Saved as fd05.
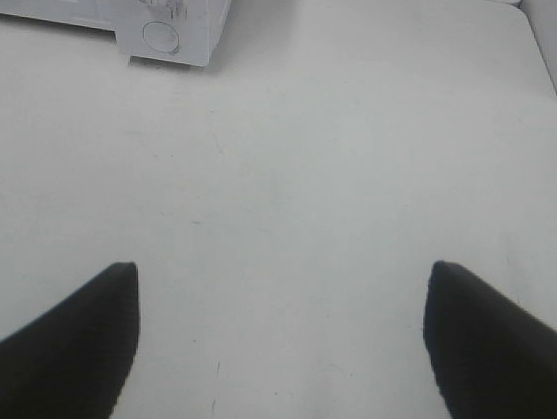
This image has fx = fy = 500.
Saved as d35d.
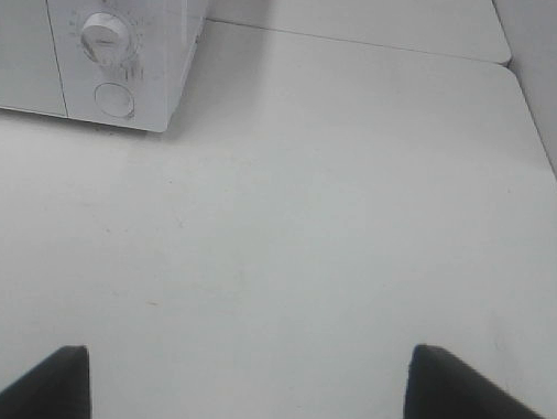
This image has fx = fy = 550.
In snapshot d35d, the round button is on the left.
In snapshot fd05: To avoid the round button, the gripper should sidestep right.
